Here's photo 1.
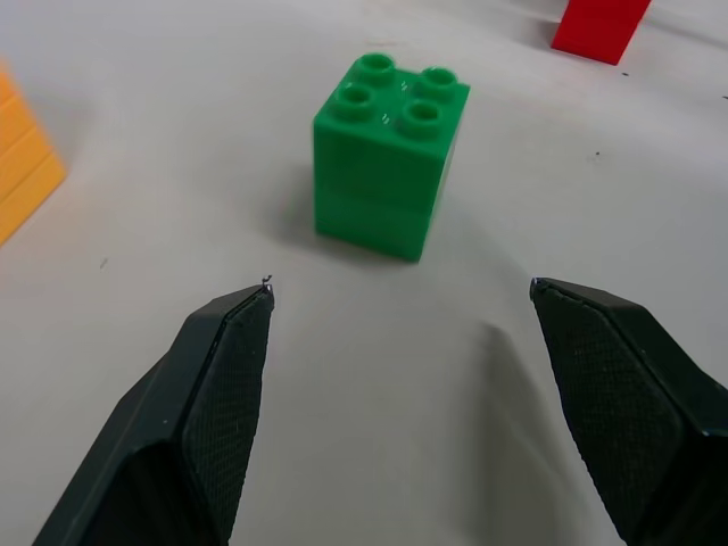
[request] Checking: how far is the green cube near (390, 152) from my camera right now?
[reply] Approximately 9.9 cm.
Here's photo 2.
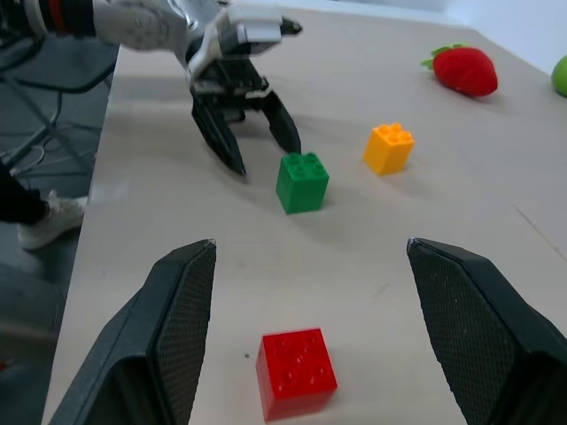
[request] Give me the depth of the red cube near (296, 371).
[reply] The red cube near (296, 371) sits about 16.3 cm away.
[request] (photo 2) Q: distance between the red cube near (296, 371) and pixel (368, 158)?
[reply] ~25.2 cm
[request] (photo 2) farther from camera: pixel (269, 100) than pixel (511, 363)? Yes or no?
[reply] Yes
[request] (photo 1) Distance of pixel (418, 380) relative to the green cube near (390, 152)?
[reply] Around 5.1 cm, point to point.
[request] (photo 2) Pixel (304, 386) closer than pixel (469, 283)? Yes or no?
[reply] No
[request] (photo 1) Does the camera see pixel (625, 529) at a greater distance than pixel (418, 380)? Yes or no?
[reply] No
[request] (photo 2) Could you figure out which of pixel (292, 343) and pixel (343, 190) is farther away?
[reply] That's pixel (343, 190).
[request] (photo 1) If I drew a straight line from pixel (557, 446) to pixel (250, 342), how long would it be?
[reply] Close to 6.7 cm.
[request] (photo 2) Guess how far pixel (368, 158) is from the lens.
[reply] 36.3 cm.
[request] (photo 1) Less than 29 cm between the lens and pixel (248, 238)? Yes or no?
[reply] Yes
